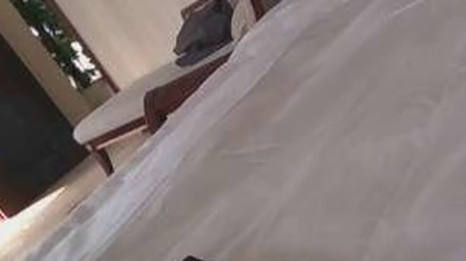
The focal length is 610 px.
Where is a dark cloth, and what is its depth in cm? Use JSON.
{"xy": [207, 31], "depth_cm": 326.0}
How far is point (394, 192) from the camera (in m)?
0.380
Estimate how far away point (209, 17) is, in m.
3.290
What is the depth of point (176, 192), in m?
0.604
